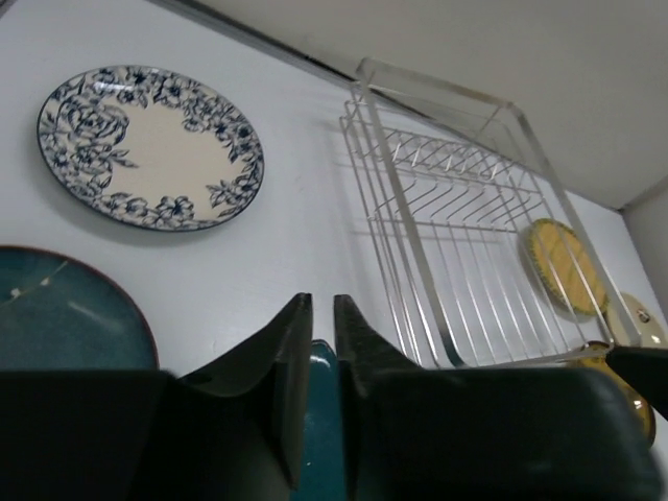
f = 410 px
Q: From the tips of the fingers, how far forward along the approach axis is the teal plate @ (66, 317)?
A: around 3.2 inches
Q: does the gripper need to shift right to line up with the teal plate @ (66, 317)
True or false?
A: false
